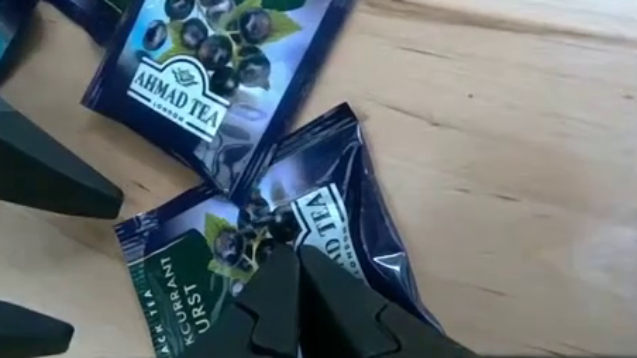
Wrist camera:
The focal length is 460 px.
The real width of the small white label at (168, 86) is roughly 1.5 cm.
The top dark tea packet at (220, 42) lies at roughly 10.4 cm from the camera.
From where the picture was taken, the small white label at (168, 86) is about 10.9 cm away.
